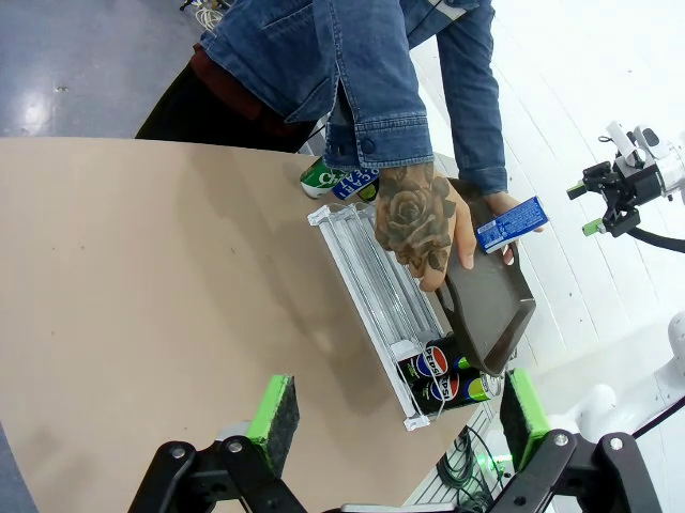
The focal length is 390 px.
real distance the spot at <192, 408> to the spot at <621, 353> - 2017 mm
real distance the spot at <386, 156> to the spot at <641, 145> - 447 mm
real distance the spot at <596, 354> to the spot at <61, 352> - 2138 mm
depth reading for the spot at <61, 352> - 278 mm
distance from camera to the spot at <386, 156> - 383 mm
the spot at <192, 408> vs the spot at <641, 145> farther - the spot at <641, 145>
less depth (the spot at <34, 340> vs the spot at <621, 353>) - the spot at <34, 340>
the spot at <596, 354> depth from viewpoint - 1670 mm
